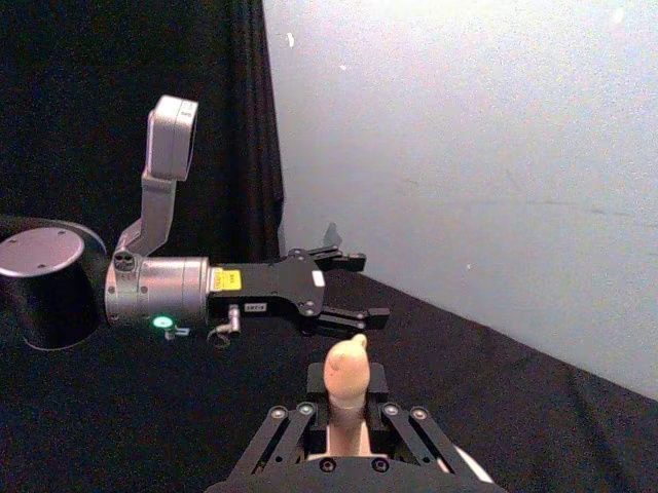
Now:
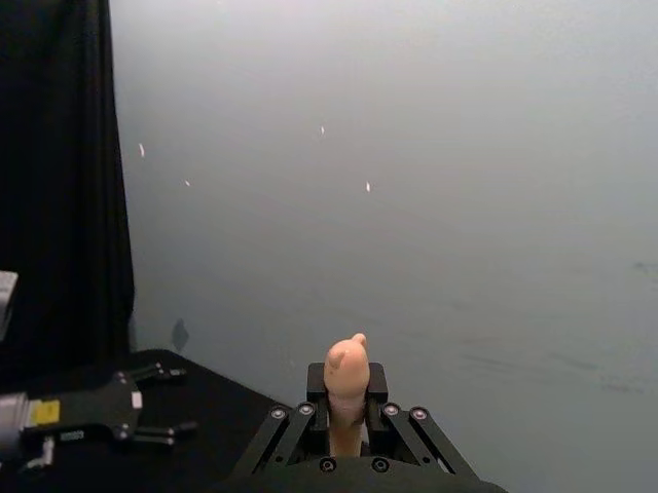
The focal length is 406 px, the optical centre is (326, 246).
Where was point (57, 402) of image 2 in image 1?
[237, 271]
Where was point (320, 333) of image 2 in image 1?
[513, 230]
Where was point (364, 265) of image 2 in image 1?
[595, 134]
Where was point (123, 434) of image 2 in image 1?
[310, 312]
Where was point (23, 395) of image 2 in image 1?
[205, 260]
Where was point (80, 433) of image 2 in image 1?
[263, 306]
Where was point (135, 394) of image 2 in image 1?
[315, 273]
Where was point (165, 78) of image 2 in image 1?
out of view
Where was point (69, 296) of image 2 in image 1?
[225, 200]
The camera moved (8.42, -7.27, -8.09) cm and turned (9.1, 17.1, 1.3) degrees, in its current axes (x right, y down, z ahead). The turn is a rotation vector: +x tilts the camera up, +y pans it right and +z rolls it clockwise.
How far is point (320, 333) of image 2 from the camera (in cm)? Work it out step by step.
Same point in image 1: (513, 230)
Lens distortion: small
Corrected for the turn = (513, 230) rotated by (-9.1, -17.1, -1.3) degrees = (381, 291)
Parallax in x = 381 − 320 = 61 px
Pixels from centre = 381 − 326 = 55 px
Depth = (focal length × move right − pixels from centre × move ahead) / parallax = (406 × 8.42 − 55 × (-8.09)) / 61 = (3418.52 − (-444.95)) / 61 = 3863.47 / 61 = 63.3 cm
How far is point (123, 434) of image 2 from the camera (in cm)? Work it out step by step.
Same point in image 1: (310, 312)
Lens distortion: small
Corrected for the turn = (310, 312) rotated by (-9.1, -17.1, -1.3) degrees = (182, 389)
Parallax in x = 182 − 123 = 59 px
Pixels from centre = 182 − 326 = -144 px
Depth = (focal length × move right − pixels from centre × move ahead) / parallax = (406 × 8.42 − (-144) × (-8.09)) / 59 = (3418.52 − 1164.96) / 59 = 2253.56 / 59 = 38.2 cm
